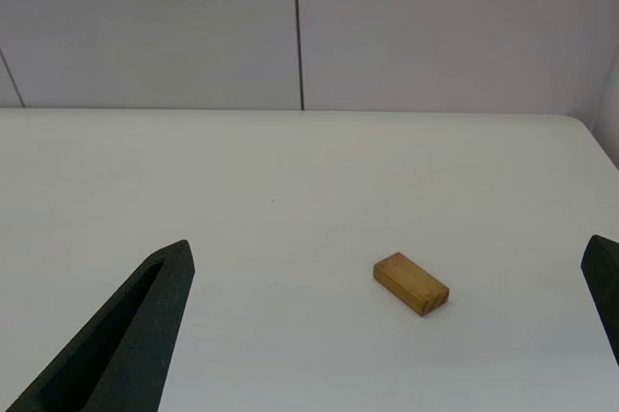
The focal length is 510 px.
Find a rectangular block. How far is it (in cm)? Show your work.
Position in the image: (411, 283)
Edges: (380, 260), (440, 306)
Size in the image = sqrt((440 - 380)**2 + (306 - 260)**2) = 76 px
Actual size ~ 6.2 cm
Depth = focal length * actual size / size in the image = 510 * 6.2 / 76 = 41.6 cm
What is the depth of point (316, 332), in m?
0.374
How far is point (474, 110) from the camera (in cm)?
65.9
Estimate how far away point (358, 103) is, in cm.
65.8
